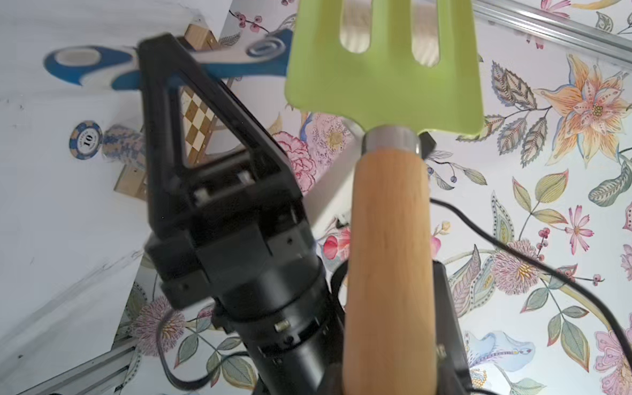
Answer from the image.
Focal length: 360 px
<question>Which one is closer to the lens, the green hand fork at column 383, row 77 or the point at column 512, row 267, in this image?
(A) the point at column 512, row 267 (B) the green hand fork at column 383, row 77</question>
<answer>B</answer>
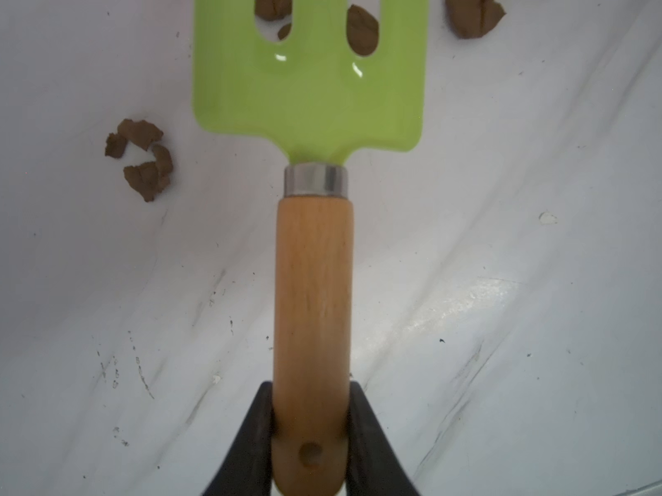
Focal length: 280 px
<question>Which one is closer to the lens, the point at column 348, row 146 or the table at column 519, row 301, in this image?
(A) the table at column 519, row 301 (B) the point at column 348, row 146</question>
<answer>B</answer>
